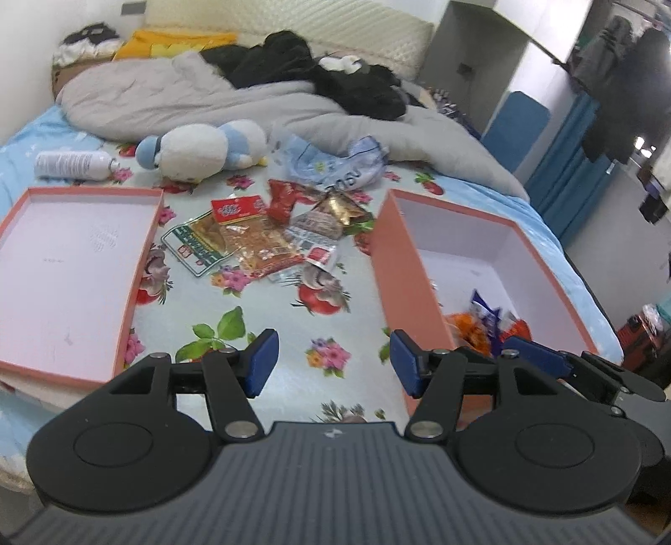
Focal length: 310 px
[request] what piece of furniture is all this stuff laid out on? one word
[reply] bed
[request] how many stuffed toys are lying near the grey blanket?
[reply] one
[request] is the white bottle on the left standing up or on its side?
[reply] on its side
[request] Camera-to-point at <370, 42> range?
[reply] About 1599 mm.
[request] Which has the larger depth value, the point at <501, 46> or the point at <543, 382>?
[reply] The point at <501, 46> is further away.
[request] Is the deep pink box at <402, 268> nearer the camera than the crumpled plastic bag at <336, 168> is? Return a boolean.
[reply] True
[request] What distance separates the point at <602, 242> from the camera?
[reply] About 1703 mm from the camera.
